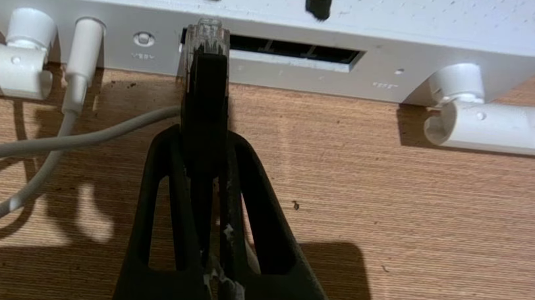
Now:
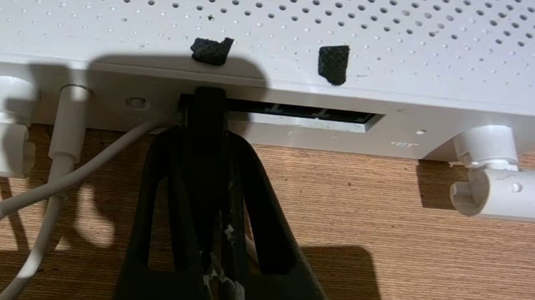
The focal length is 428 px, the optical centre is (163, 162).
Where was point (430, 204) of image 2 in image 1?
[411, 141]
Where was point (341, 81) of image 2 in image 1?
[326, 17]
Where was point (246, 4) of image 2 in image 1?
out of view
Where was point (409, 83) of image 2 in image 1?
[389, 19]
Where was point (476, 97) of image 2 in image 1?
[449, 33]
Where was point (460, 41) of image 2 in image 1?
out of view
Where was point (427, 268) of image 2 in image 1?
[407, 195]
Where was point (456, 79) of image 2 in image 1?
[431, 17]
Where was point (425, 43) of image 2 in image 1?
out of view
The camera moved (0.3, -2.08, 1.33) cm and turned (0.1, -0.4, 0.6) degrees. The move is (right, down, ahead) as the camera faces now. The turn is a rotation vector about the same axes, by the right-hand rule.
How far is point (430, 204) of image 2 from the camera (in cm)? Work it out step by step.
Same point in image 1: (411, 141)
Lens distortion: small
Corrected for the turn = (411, 141) rotated by (-0.1, 0.4, -0.6) degrees = (415, 139)
Disparity in y = 139 − 204 = -65 px
Pixels from centre = 139 − 162 = -23 px
Depth = (focal length × move down − pixels from centre × move ahead) / disparity = (428 × (-2.08) − (-23) × 1.33) / (-65) = (-890.24 − (-30.59)) / (-65) = -859.65 / (-65) = 13.2 cm
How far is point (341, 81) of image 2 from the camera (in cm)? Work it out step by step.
Same point in image 1: (326, 17)
Lens distortion: small
Corrected for the turn = (326, 17) rotated by (-0.1, 0.4, -0.6) degrees = (328, 16)
Disparity in y = 16 − 81 = -65 px
Pixels from centre = 16 − 162 = -146 px
Depth = (focal length × move down − pixels from centre × move ahead) / disparity = (428 × (-2.08) − (-146) × 1.33) / (-65) = (-890.24 − (-194.18)) / (-65) = -696.06 / (-65) = 10.7 cm
